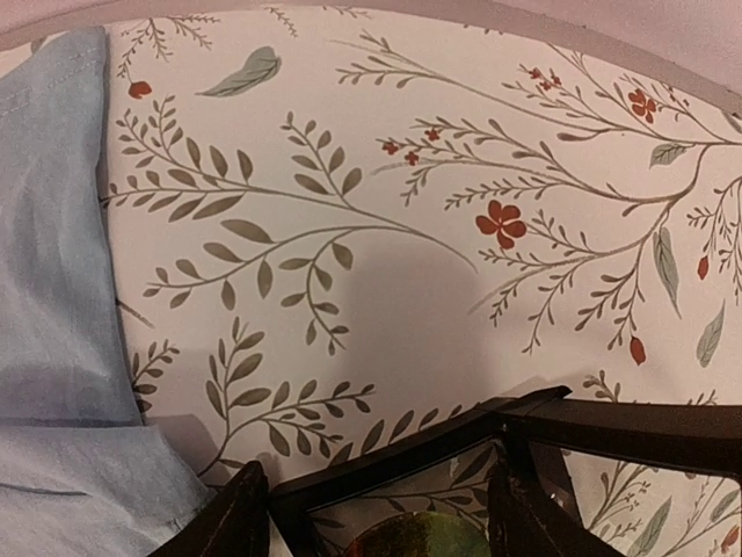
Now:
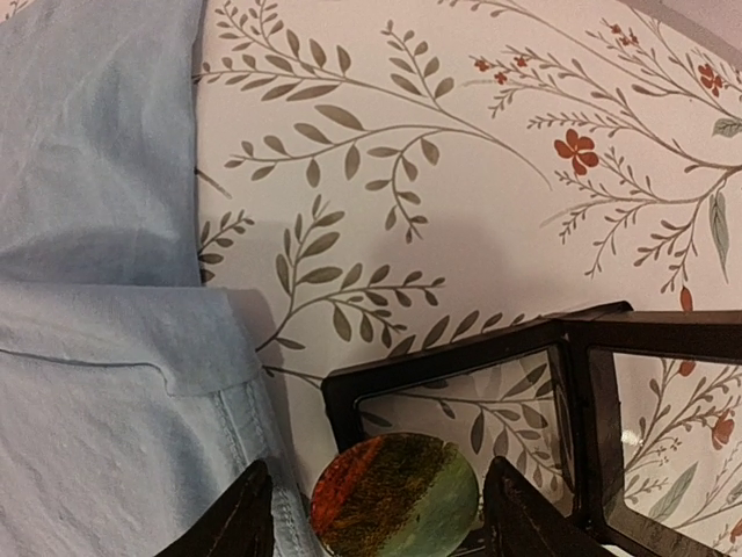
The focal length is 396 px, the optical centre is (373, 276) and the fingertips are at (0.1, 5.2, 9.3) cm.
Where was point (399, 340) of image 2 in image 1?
[337, 449]
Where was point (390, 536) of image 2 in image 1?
out of view
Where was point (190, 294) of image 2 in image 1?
[128, 435]
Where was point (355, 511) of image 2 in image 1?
out of view
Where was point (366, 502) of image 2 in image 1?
out of view
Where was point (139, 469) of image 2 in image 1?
out of view
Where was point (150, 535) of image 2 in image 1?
out of view
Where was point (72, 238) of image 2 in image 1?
[17, 373]
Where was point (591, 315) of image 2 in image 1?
[527, 406]
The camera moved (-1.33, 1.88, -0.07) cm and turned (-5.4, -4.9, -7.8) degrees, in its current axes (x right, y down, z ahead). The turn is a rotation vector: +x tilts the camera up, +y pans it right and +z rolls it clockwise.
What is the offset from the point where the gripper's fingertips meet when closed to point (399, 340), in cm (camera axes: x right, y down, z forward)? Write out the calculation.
Same point in image 1: (337, 449)
Lens distortion: too large to triangulate
Estimated depth ≈ 10.4 cm
Right of the camera = (x − centre x) × depth ÷ focal length = (399 − 373) × 10.4 ÷ 396 = 0.7 cm
Down from the camera = (y − centre y) × depth ÷ focal length = (340 − 276) × 10.4 ÷ 396 = 1.7 cm
Offset = (right, down, depth) − fingertips = (0.7, 1.7, 10.4) − (0.1, 5.2, 9.3) = (0.6, -3.5, 1.1) cm
Between the fingers? no
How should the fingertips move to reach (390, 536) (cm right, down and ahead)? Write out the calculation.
Same point in image 1: out of view, so can't triangulate
Estimated depth ≈ 8.4 cm
Right of the camera ≈ 0.4 cm
Down from the camera ≈ 6.5 cm
Offset = (right, down, depth) − fingertips = (0.4, 6.5, 8.4) − (0.1, 5.2, 9.3) = (0.3, 1.3, -0.9) cm
Between the fingers? yes
